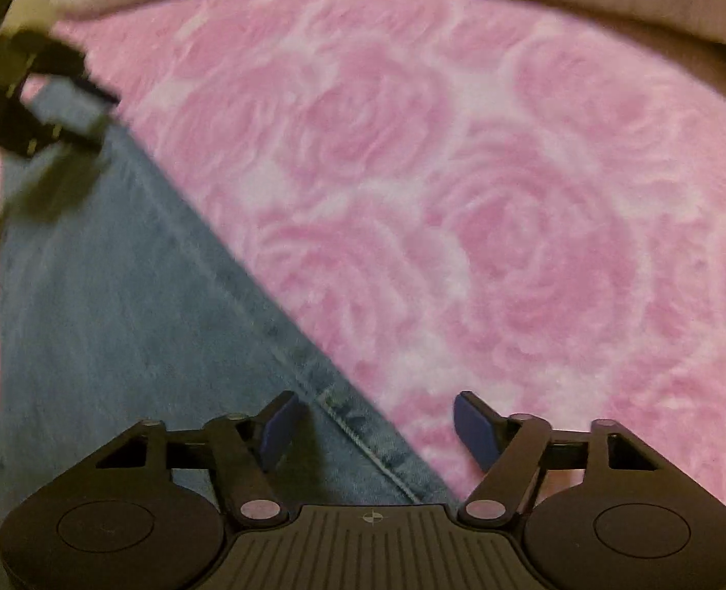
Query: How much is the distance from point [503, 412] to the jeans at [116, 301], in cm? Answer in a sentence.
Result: In the real scene, point [503, 412] and the jeans at [116, 301] are separated by 23.1 centimeters, point to point.
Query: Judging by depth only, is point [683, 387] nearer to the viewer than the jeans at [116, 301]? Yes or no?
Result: yes
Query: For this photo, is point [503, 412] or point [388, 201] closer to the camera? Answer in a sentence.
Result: Out of point [503, 412] and point [388, 201], closest to the camera is point [503, 412].
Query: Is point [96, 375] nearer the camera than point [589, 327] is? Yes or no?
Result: no
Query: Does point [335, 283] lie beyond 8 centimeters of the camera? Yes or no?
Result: yes
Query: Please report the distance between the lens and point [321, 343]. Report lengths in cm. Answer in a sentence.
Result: Point [321, 343] sits 17.6 centimeters from the camera.
